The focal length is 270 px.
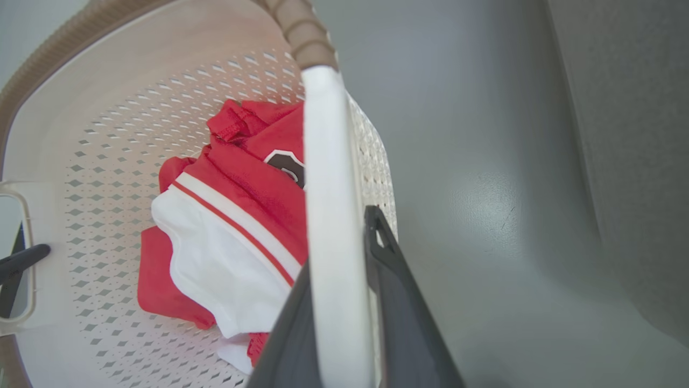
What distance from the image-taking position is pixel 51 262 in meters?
0.180

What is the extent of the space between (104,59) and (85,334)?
189mm

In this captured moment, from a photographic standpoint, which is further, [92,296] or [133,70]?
[92,296]

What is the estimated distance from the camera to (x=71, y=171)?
0.181 metres

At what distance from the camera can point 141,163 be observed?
0.211 m

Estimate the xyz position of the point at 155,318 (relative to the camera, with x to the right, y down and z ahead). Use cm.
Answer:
(-14.7, 9.8, 20.2)

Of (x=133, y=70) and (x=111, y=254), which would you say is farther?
(x=111, y=254)

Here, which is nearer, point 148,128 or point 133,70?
point 133,70

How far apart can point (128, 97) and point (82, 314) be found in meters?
0.162

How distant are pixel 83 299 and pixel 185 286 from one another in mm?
99

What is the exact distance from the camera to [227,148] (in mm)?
165

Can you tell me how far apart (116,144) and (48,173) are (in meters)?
0.047

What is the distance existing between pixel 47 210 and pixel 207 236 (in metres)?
0.133

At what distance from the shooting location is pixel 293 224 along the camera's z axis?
159 millimetres

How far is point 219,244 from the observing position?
0.509ft

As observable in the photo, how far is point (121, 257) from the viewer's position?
0.209 metres

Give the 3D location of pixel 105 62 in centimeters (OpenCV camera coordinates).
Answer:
(-11.8, -6.5, 12.5)

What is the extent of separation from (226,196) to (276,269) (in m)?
0.053

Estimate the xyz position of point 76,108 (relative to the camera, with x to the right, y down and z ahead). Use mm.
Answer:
(-158, -51, 148)

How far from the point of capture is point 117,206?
210mm

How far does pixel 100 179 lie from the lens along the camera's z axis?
0.198 metres
